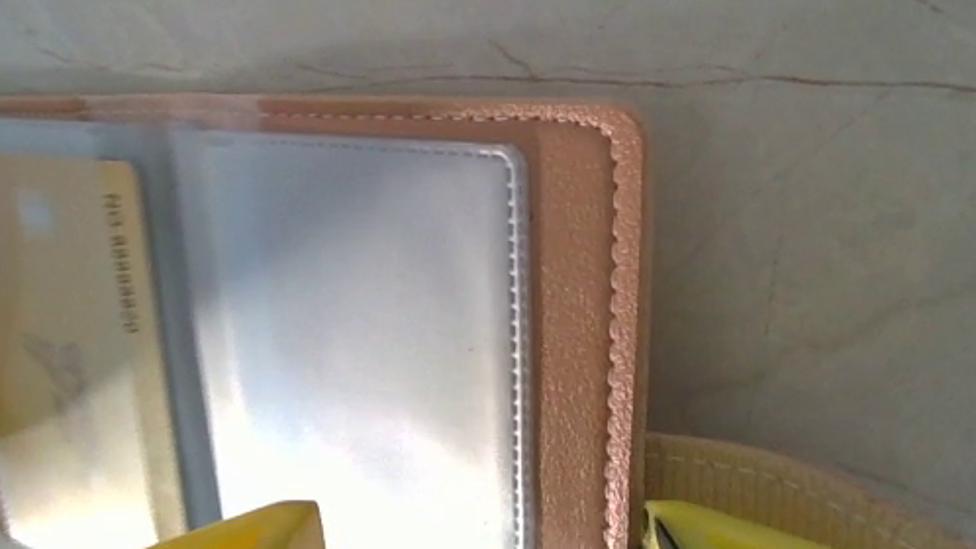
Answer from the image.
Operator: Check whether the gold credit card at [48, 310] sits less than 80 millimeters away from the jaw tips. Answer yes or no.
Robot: No
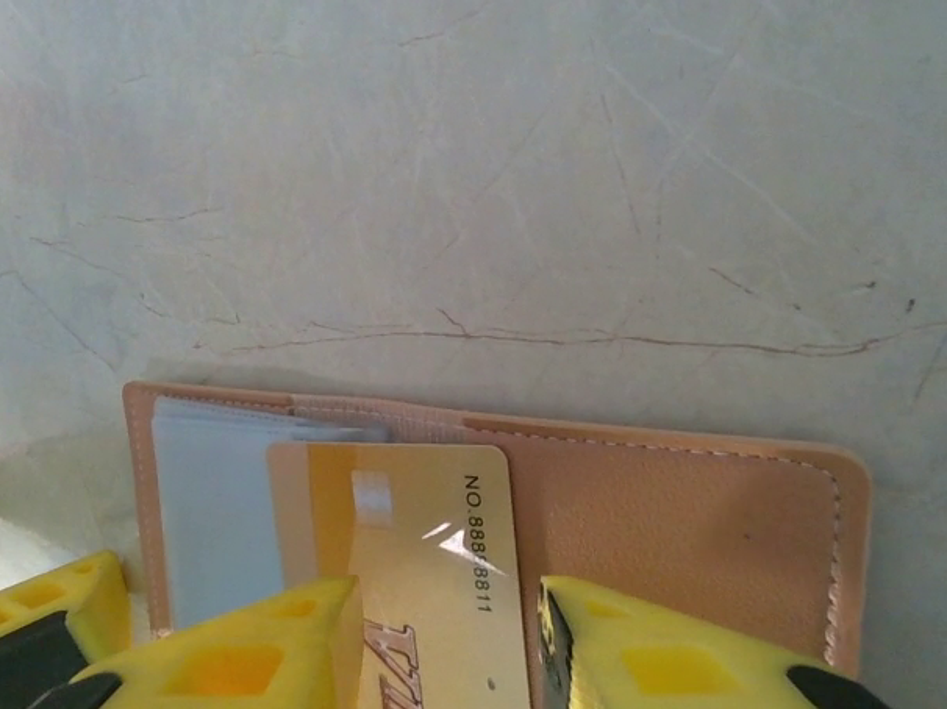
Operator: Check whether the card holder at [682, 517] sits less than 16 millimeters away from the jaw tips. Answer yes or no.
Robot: No
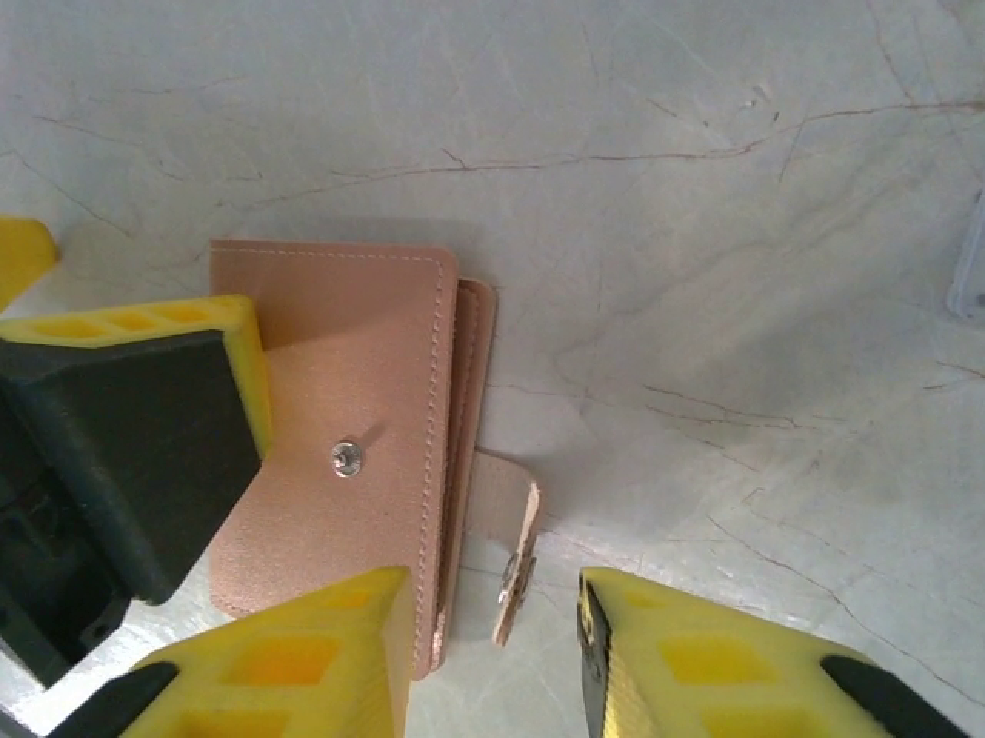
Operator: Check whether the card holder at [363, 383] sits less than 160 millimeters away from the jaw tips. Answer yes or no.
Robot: Yes
